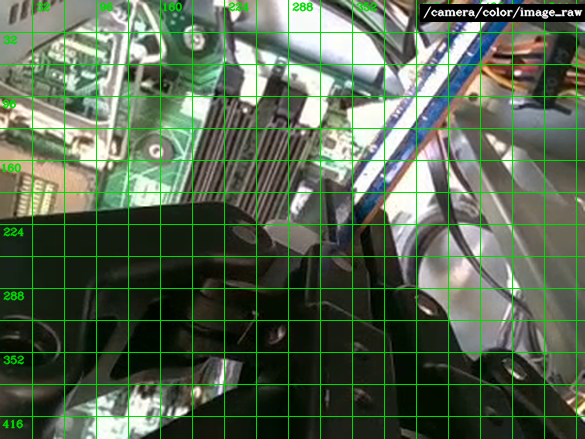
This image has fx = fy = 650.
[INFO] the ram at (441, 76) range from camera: 0.136 m
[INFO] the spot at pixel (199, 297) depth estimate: 0.103 m
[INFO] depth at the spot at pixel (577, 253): 0.153 m
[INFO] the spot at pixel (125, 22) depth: 0.193 m
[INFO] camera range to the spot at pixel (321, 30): 0.223 m
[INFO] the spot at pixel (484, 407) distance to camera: 0.090 m
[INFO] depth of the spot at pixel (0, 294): 0.073 m
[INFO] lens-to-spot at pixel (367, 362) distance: 0.089 m
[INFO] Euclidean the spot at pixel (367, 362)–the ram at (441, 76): 0.072 m
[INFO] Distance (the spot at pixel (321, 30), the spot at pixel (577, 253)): 0.117 m
